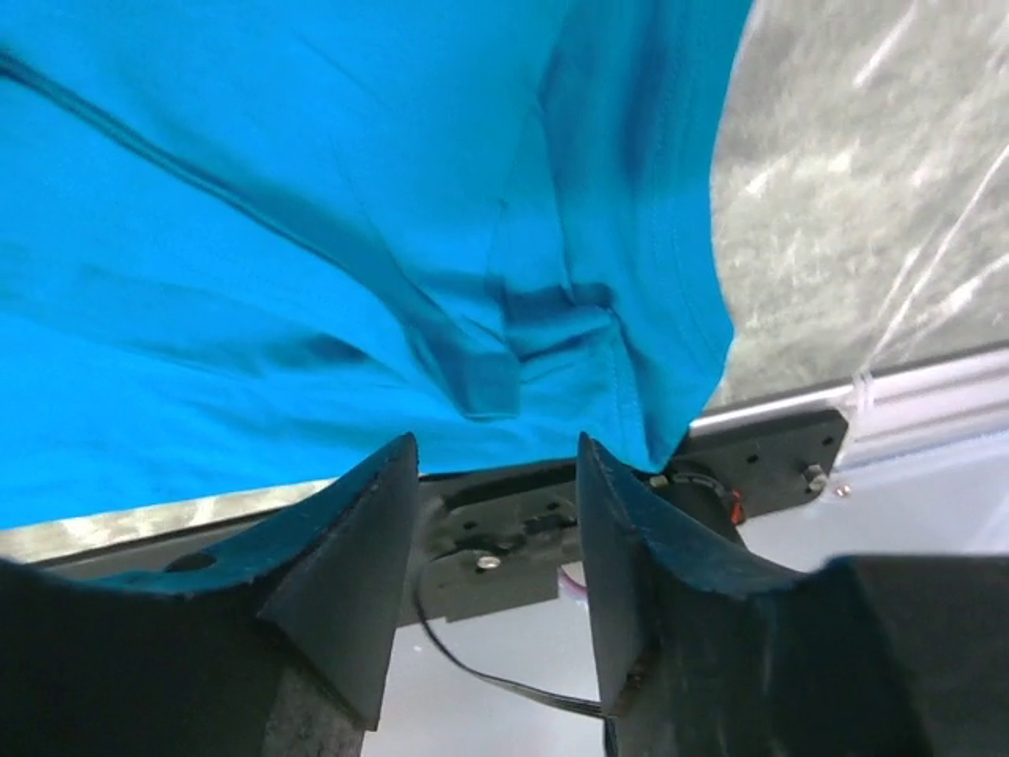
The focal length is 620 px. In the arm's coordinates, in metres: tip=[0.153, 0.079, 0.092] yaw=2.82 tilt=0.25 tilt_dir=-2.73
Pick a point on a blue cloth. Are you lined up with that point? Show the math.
Blue cloth: pixel (316, 221)
Going straight down, the gripper lands at: (459, 282)
Gap right in the picture ≈ -0.041 m
Gap up in the picture ≈ 0.026 m
Picture right, in the arm's axes = (cos(yaw), sin(yaw)) = (cos(2.82), sin(2.82)) = (-0.949, 0.316)
Picture up, in the arm's axes = (-sin(yaw), cos(yaw)) = (-0.316, -0.949)
Move = gap right × picture right + gap up × picture up = -0.041 × (-0.949, 0.316) + 0.026 × (-0.316, -0.949) = (0.031, -0.038) m
Target = tip + move = (0.153, 0.079) + (0.031, -0.038) = (0.184, 0.041) m
Distance to move = √(0.031² + (-0.038)²) = 0.049 m
Lined up (within 0.02 m)? 0.049 ≥ 0.02, so no
